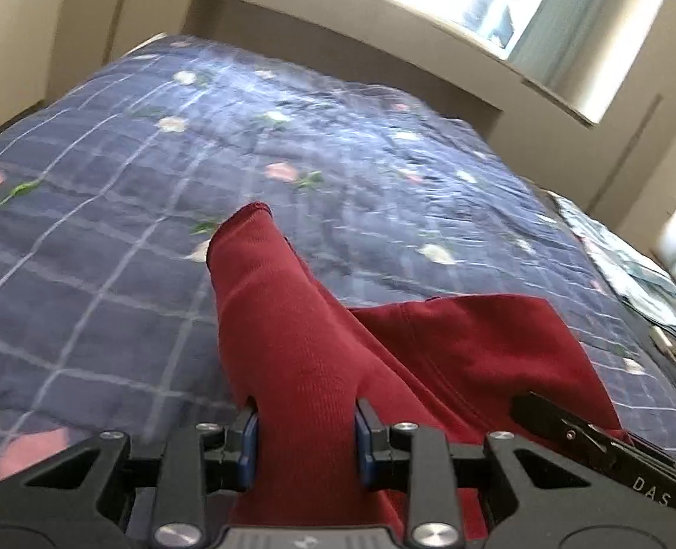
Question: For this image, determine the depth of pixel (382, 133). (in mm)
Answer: ~910mm.

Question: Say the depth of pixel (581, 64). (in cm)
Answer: ~191.3cm.

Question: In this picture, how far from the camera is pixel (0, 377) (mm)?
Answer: ~190mm.

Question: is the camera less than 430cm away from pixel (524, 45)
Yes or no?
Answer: Yes.

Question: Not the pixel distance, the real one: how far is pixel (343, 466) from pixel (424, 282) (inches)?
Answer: ~14.7in.

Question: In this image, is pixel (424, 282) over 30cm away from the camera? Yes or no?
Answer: Yes.

